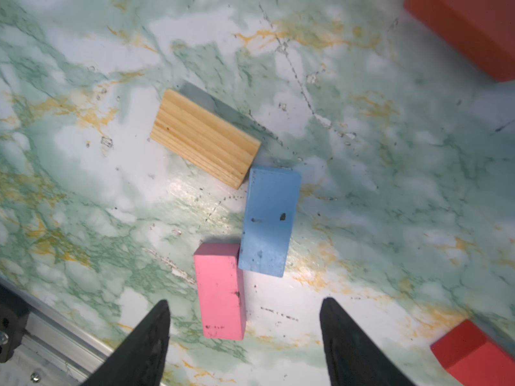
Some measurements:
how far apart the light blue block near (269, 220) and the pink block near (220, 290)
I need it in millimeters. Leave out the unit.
56
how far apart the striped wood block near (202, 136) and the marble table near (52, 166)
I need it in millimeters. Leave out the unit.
125
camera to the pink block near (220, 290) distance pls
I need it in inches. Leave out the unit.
6
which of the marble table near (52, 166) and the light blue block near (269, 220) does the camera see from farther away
marble table
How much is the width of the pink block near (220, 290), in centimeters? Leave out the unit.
3
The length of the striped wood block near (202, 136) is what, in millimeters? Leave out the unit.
60
